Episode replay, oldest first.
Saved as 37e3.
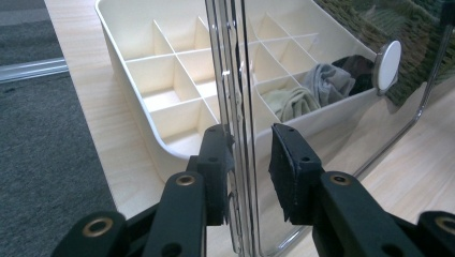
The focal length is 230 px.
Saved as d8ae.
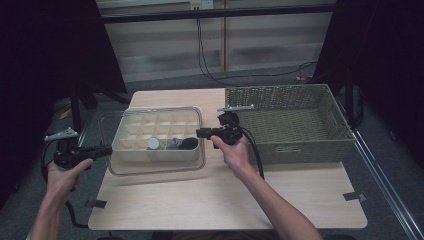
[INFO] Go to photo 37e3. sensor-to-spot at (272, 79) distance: 10in
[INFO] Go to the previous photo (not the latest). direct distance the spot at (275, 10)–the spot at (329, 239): 14in
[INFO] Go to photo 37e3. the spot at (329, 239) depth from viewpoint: 3in
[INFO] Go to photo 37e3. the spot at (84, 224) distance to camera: 2in
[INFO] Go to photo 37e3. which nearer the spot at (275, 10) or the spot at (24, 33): the spot at (275, 10)
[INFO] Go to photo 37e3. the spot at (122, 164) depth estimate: 8in
